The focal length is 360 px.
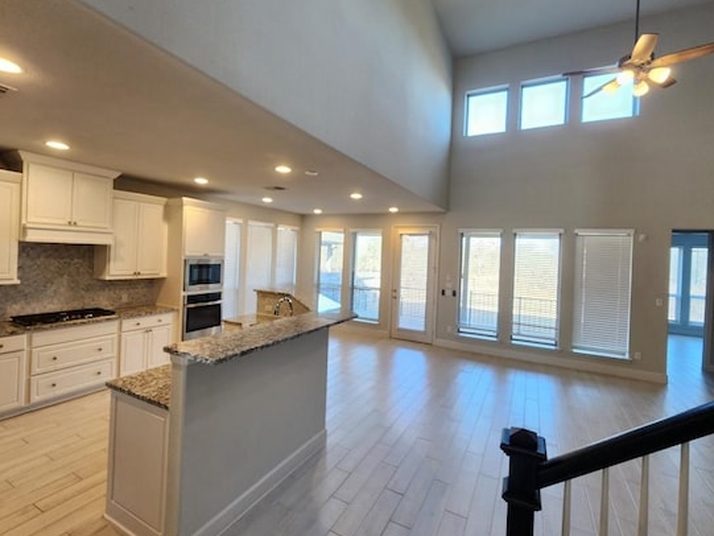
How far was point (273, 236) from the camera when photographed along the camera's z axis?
24.9 feet

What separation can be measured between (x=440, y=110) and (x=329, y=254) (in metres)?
3.79

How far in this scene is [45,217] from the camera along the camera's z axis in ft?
11.3

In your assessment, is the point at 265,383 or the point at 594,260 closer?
the point at 265,383

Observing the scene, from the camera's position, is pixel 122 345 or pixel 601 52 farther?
pixel 601 52

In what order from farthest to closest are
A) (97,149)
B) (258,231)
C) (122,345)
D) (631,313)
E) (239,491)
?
(258,231) > (631,313) > (122,345) > (97,149) > (239,491)

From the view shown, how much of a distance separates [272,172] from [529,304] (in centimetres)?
497

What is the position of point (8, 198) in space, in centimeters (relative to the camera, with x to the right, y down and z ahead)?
(-335, -67, 325)

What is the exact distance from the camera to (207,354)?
1814 millimetres

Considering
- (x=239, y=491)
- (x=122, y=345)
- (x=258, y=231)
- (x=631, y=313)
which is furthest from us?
(x=258, y=231)

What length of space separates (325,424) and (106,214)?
337 centimetres

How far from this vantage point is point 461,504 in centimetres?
259

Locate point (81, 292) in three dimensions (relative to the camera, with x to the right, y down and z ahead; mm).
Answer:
(-3337, 291, 4170)

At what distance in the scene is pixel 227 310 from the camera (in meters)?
6.60

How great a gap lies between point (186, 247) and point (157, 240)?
0.39 meters

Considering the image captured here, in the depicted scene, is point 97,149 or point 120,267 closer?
point 97,149

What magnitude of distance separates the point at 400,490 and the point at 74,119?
137 inches

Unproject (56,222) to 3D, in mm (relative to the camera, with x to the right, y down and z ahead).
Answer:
(-3116, -473, 3534)

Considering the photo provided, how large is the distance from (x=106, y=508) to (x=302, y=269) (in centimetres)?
642

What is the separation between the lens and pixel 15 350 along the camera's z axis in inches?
127

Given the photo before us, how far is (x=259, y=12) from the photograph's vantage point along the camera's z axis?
201 centimetres

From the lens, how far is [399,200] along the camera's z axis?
18.7 ft

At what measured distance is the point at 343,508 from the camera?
2455 millimetres
